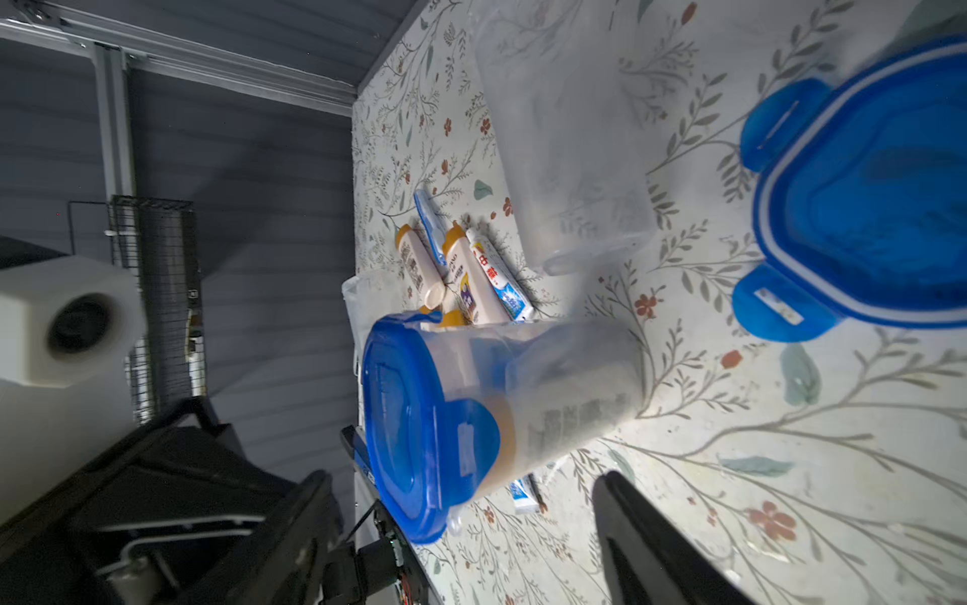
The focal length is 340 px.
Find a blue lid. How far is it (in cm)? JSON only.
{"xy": [431, 437], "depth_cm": 12.2}
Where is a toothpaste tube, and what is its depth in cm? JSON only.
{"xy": [508, 291], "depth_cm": 29.0}
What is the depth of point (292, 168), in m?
0.70
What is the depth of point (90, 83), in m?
0.54
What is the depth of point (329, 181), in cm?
74.2
